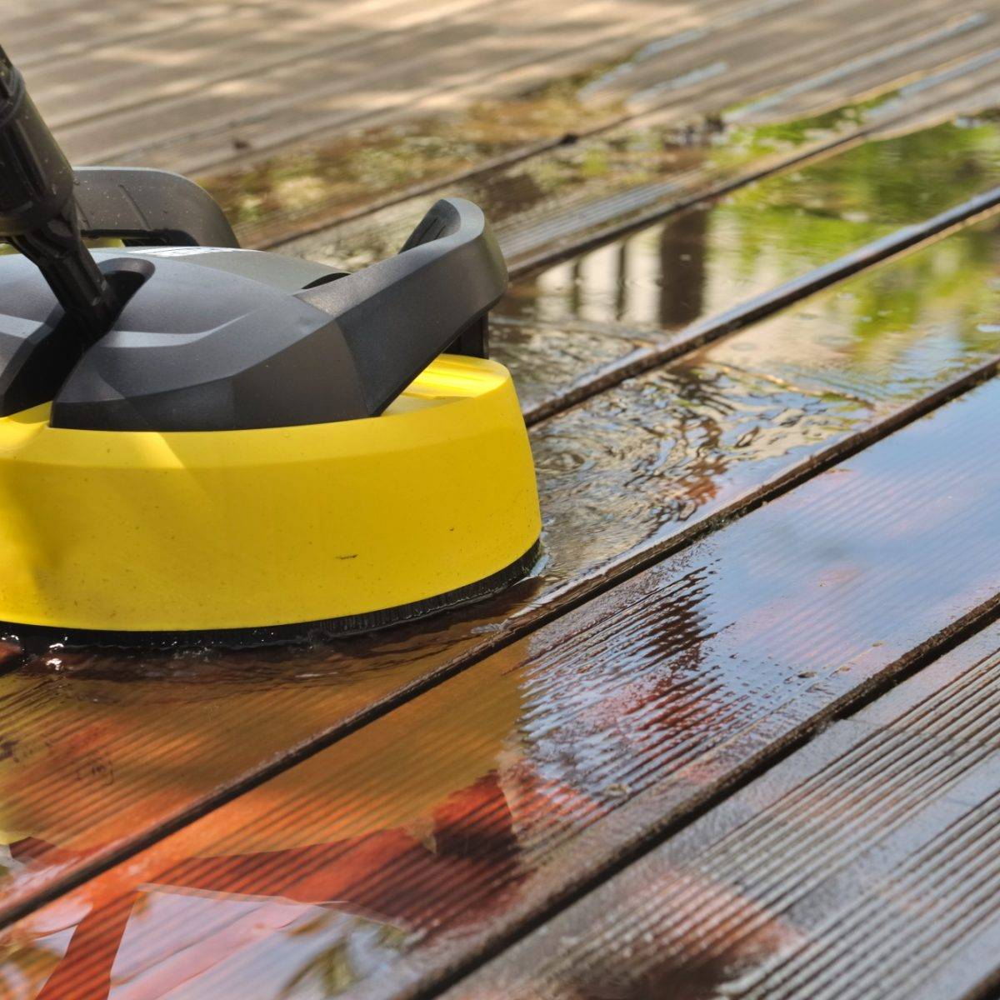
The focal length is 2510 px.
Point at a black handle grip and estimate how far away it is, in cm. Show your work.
Pixel: (416, 300)
Edges: (354, 362), (488, 224)
Size in pixels = √((488 - 354)² + (362 - 224)²) = 192 px
Real size ≈ 7.2 cm
Distance = focal length × real size / size in pixels = 2510 × 7.2 / 192 = 94.1 cm
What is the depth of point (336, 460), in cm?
92.2
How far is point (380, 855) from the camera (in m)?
0.820
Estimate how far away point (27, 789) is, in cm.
86.8
